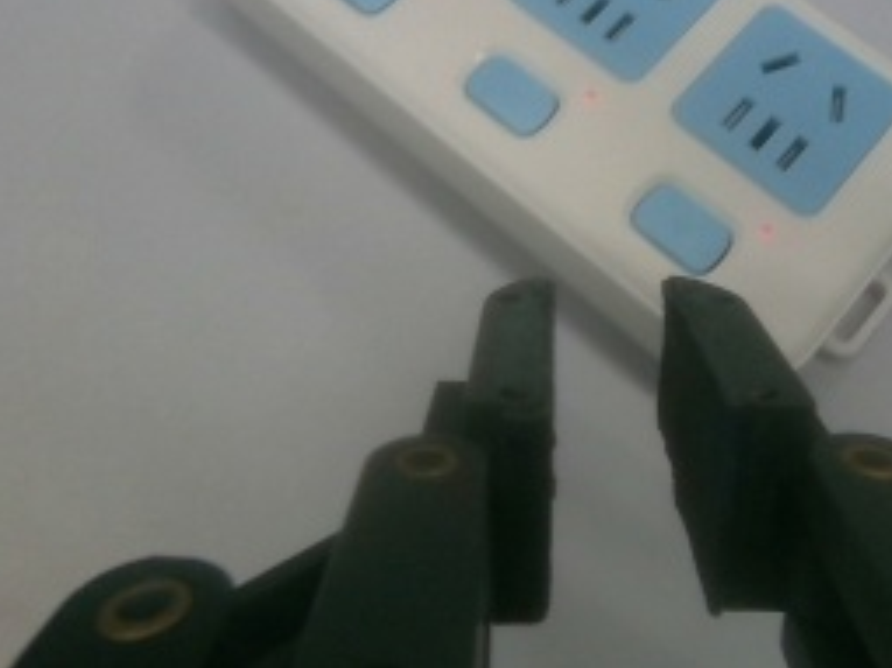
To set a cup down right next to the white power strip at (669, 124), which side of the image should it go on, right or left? Right.
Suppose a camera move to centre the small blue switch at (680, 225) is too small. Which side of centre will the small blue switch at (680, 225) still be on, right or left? Right.
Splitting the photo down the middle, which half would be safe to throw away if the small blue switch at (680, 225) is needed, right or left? Left.
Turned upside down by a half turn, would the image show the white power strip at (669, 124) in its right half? No.
